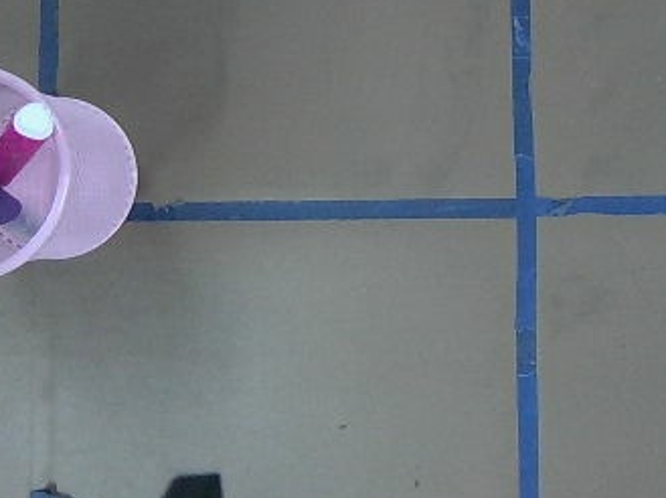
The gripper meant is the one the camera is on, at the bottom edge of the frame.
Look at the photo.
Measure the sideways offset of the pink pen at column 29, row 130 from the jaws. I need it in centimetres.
17.2 cm left
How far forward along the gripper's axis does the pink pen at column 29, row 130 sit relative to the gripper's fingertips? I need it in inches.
approximately 8.4 in
